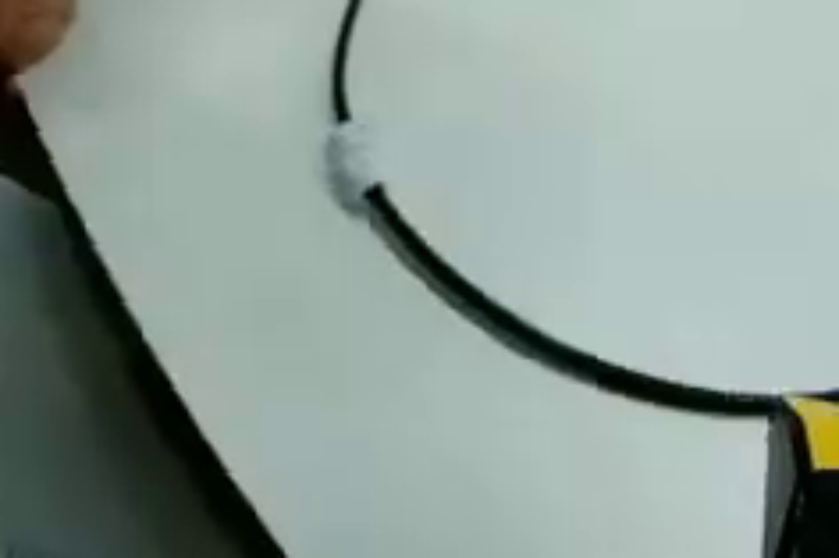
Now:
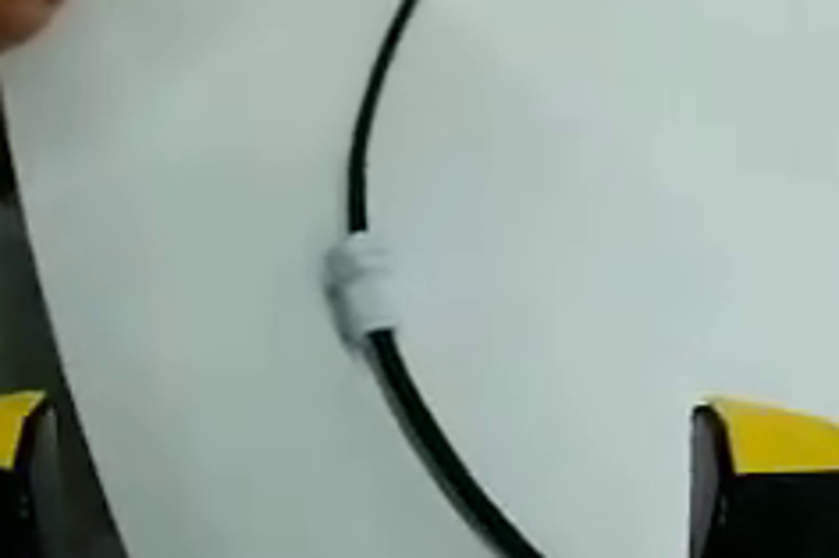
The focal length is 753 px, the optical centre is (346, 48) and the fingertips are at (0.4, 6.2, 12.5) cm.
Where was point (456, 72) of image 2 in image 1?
[416, 26]
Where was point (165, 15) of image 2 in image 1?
[162, 16]
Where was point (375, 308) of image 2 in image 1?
[366, 173]
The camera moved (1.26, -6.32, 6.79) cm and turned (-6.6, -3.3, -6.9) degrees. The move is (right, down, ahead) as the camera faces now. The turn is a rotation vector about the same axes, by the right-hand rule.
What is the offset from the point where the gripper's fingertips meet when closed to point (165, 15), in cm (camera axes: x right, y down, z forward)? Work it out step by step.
Match in image 1: (162, 16)
Lens distortion: small
With the camera's turn undone = (162, 16) rotated by (6.6, 3.3, 6.9) degrees = (216, -90)
Disparity in y = -90 − 15 = -105 px
Pixels from centre = -90 − 48 = -138 px
Depth = (focal length × move down − pixels from centre × move ahead) ÷ disparity = (753 × (-6.32) − (-138) × 6.79) ÷ (-105) = (-4758.96 − (-937.02)) ÷ (-105) = -3821.94 ÷ (-105) = 36.4 cm
Right of the camera ≈ -9.0 cm
Down from the camera ≈ -1.6 cm
From the fingertips = (right, down, depth) − fingertips = (-9.0, -1.6, 36.4) − (0.4, 6.2, 12.5) = (-9.4, -7.8, 23.9) cm
Would the fingertips close on that exact spot? no
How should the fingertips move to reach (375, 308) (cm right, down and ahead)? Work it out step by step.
Match in image 1: (366, 173)
Lens distortion: small
With the camera's turn undone = (366, 173) rotated by (6.6, 3.3, 6.9) degrees = (399, 90)
Disparity in y = 90 − 308 = -218 px
Pixels from centre = 90 − 48 = 42 px
Depth = (focal length × move down − pixels from centre × move ahead) ÷ disparity = (753 × (-6.32) − 42 × 6.79) ÷ (-218) = (-4758.96 − 285.18) ÷ (-218) = -5044.14 ÷ (-218) = 23.1 cm
Right of the camera ≈ 0.9 cm
Down from the camera ≈ 8.3 cm
From the fingertips = (right, down, depth) − fingertips = (0.9, 8.3, 23.1) − (0.4, 6.2, 12.5) = (0.5, 2.1, 10.6) cm
Would the fingertips close on that exact spot? no
